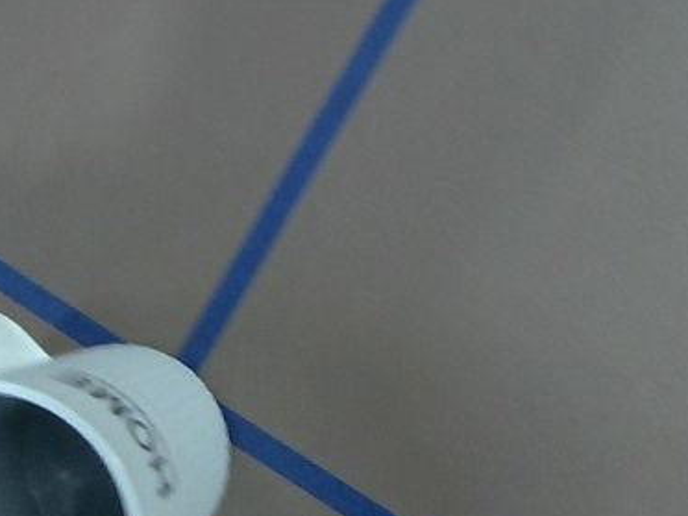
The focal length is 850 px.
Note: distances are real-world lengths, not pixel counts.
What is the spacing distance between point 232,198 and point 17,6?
0.354ft

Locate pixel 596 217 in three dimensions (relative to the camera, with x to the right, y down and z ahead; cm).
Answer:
(8.3, -1.4, 28.5)

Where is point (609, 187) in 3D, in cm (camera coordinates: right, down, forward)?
(8.8, -2.3, 28.4)

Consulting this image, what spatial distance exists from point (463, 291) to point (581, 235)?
4.3 cm

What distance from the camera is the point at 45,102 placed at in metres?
0.304

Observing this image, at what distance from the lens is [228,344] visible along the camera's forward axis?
299 millimetres

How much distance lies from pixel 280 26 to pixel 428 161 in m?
0.070

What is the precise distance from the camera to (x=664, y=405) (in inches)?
11.20

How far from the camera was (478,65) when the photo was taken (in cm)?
28.8

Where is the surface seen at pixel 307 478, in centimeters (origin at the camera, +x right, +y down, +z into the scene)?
(-1.2, 7.4, 29.7)

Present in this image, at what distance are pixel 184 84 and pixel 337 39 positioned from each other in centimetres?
5.7

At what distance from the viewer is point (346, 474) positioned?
0.971 feet

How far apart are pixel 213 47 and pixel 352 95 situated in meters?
0.053

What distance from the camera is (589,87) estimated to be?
0.932 feet

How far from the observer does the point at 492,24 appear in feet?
0.941

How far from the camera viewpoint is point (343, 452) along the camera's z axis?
29.6 cm

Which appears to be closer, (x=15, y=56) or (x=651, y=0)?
(x=651, y=0)

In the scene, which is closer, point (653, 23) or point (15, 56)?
point (653, 23)

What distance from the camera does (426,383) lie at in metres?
0.292

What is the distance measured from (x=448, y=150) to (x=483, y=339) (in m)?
0.064
